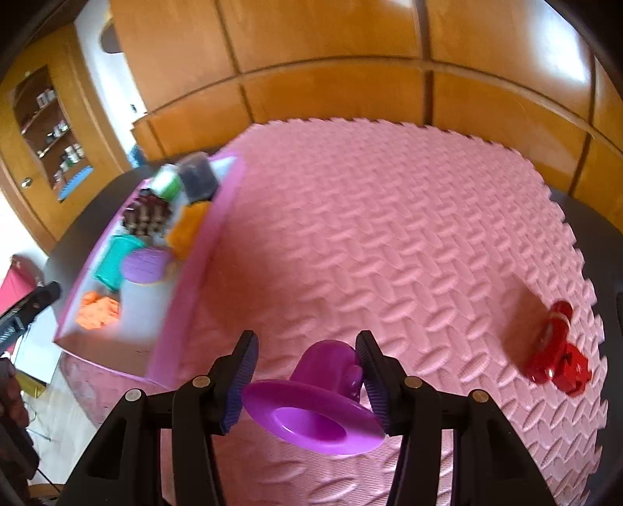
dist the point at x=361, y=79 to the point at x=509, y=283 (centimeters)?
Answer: 41 cm
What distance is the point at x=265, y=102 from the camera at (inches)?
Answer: 17 in
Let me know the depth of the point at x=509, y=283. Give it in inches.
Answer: 6 in
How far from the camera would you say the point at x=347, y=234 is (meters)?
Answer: 0.21 m
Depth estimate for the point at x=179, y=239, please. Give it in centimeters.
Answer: 20 cm
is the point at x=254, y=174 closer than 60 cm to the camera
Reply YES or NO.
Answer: YES
